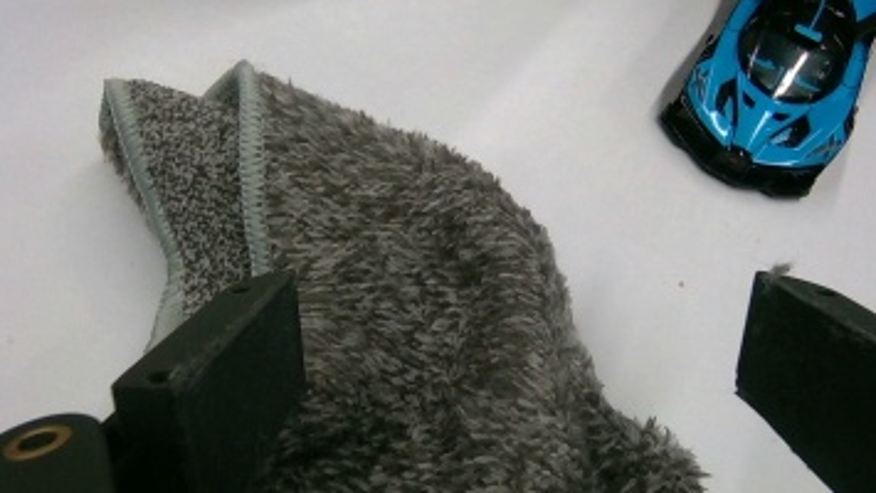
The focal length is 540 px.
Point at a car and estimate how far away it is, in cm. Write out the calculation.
Position in the image: (758, 119)
Edge pixels: (726, 23), (855, 104)
Size in pixels = √((855 − 726)² + (104 − 23)²) = 152 px
Physical size ≈ 6.3 cm
Distance from the camera = focal length × physical size ÷ size in pixels = 540 × 6.3 ÷ 152 = 22.4 cm
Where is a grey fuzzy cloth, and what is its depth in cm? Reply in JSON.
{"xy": [460, 452], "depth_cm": 11.4}
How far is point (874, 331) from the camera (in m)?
0.07
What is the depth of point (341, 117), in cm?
14.2
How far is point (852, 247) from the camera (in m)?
0.21
